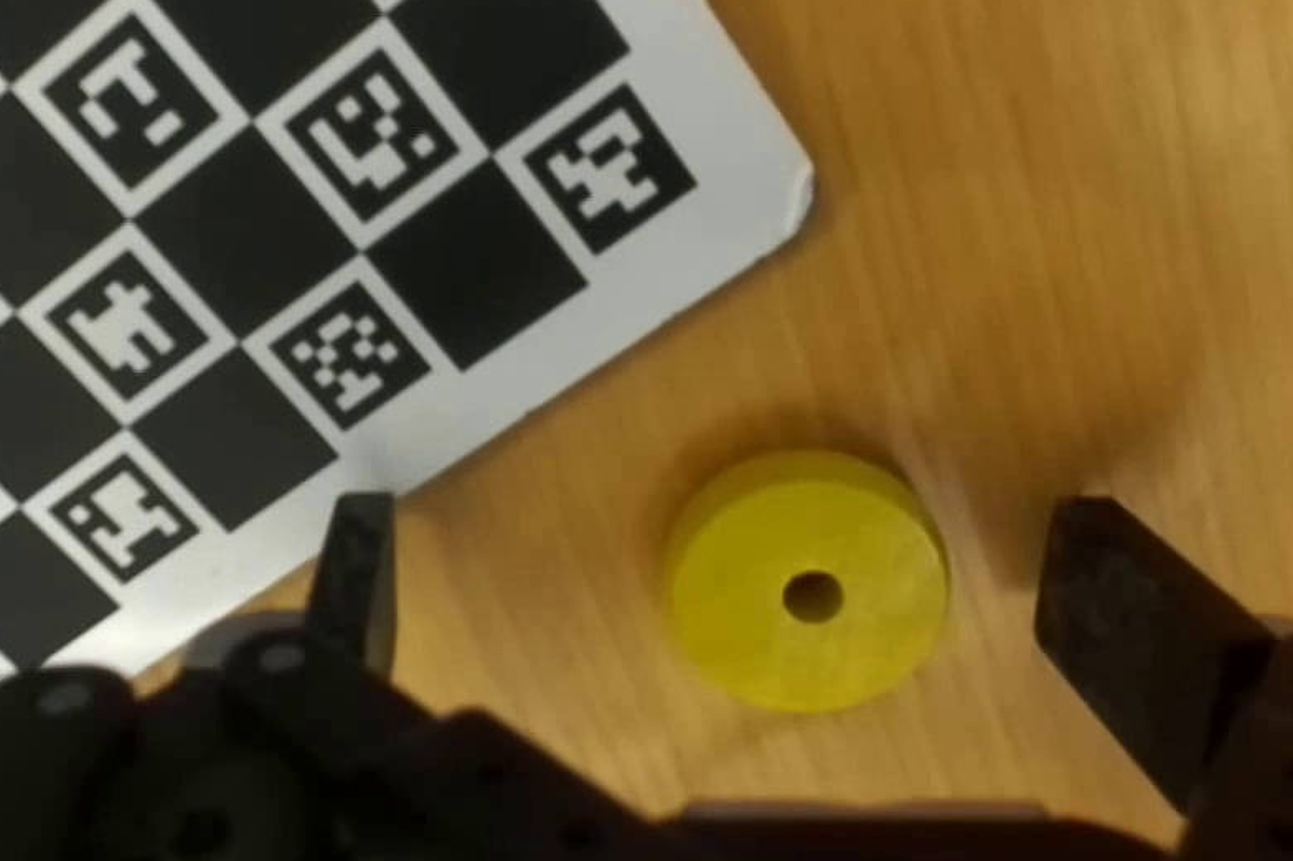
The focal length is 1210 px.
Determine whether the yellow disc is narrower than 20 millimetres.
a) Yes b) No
b)
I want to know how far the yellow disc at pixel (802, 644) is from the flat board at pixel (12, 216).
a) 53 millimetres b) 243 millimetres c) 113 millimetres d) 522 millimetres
c)
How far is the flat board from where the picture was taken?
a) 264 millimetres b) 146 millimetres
b)
